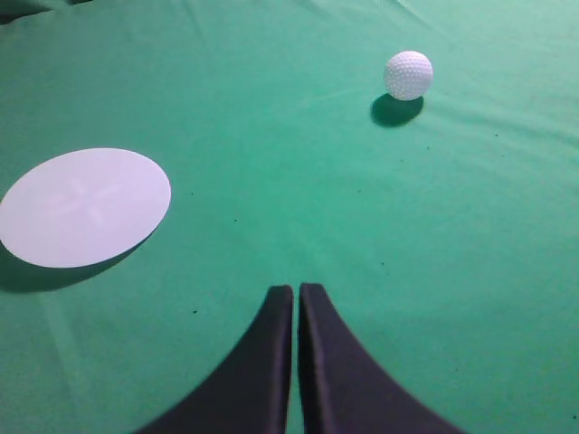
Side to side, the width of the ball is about 1.5 inches.
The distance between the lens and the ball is 14.0 inches.
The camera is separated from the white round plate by 12.9 inches.
